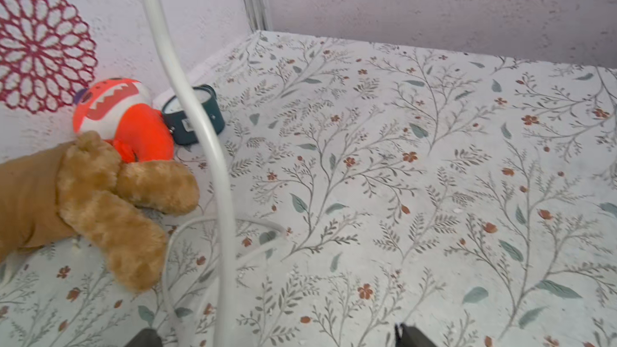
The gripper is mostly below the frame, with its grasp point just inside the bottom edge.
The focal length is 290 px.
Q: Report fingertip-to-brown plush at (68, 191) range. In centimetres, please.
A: 30.8 centimeters.
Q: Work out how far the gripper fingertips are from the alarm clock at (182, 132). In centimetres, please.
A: 40.9 centimeters.
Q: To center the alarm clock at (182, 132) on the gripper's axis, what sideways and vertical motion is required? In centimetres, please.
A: Left 16.3 centimeters, down 5.6 centimeters.
